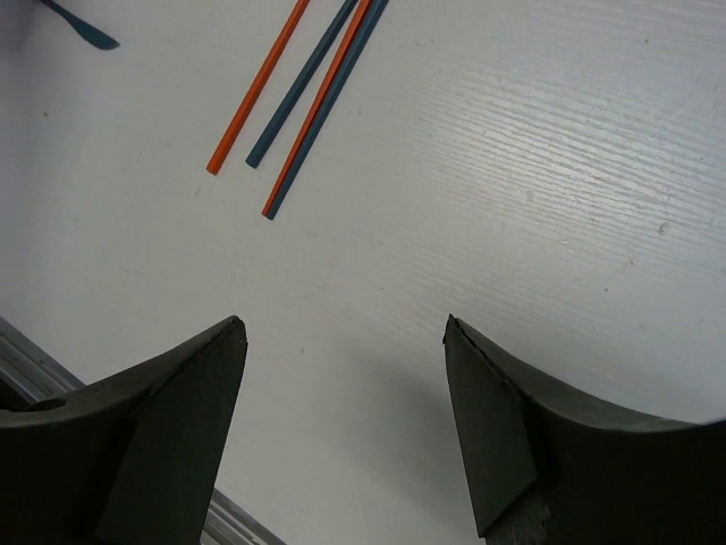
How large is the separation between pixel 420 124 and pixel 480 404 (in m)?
0.198

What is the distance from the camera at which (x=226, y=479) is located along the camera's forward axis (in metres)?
0.333

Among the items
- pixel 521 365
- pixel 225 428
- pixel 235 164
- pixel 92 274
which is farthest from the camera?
pixel 92 274

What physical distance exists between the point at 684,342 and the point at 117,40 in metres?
0.449

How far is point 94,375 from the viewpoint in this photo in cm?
38.9

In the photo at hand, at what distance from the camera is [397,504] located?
0.277 meters

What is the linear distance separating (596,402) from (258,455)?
28.7 centimetres

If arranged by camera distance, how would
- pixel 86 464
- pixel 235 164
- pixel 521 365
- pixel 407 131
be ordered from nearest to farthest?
pixel 86 464, pixel 521 365, pixel 407 131, pixel 235 164

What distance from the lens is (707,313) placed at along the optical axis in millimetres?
208

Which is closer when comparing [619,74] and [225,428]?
[225,428]

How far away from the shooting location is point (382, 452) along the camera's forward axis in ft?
0.917

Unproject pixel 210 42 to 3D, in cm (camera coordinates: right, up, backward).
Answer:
(-11.2, 17.3, -32.2)

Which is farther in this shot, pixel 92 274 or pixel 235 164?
pixel 92 274

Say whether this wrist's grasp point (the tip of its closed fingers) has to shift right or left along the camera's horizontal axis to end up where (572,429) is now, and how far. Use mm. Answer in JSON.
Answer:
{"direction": "right", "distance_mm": 35}

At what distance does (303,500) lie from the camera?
30.5 cm

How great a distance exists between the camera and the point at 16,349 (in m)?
0.441

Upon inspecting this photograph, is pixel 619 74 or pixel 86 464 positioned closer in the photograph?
pixel 86 464

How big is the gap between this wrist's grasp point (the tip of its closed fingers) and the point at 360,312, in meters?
0.133

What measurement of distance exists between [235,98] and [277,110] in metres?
0.043

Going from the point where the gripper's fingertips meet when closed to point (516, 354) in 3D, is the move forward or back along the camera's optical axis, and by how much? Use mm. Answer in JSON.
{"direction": "forward", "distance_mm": 95}

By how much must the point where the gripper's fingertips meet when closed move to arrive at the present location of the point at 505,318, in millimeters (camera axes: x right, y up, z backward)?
(85, -5, -97)

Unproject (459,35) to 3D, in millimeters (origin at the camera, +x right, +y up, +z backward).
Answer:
(55, 138, -250)

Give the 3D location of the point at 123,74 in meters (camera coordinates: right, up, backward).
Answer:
(-0.197, 0.168, -0.360)

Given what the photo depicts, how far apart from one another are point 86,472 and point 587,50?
0.266 meters

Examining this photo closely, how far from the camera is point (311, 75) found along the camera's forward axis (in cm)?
28.9

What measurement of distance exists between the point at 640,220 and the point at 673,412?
0.095 metres

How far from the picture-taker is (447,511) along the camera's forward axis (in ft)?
0.865
